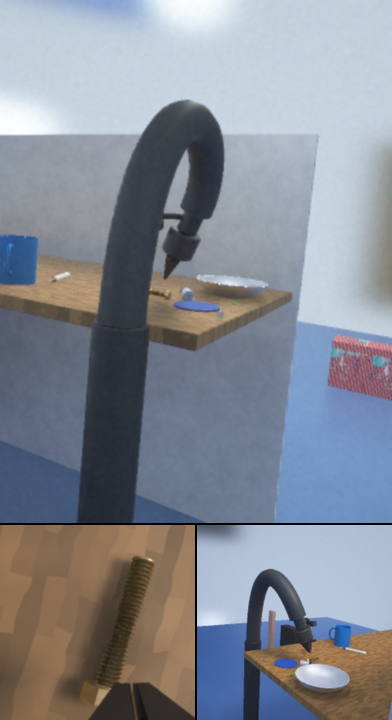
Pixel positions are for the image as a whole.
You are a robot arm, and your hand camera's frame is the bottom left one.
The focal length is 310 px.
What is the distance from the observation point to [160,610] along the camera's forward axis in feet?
0.536

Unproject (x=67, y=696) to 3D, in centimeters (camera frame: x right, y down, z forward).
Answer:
(-1.5, 3.6, 15.6)

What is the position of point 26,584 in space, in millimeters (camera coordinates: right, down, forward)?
(-34, -18, 150)

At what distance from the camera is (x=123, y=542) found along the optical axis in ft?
0.521

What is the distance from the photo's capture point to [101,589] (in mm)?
157

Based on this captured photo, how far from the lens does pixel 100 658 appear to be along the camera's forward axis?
0.519ft

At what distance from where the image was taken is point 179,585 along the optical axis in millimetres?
165

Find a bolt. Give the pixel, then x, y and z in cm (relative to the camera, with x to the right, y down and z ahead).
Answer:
(121, 631), at (1.1, 0.4, 14.5)

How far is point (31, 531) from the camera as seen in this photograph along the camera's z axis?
15.0 cm

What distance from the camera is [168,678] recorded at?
6.50 inches

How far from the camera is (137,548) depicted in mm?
160
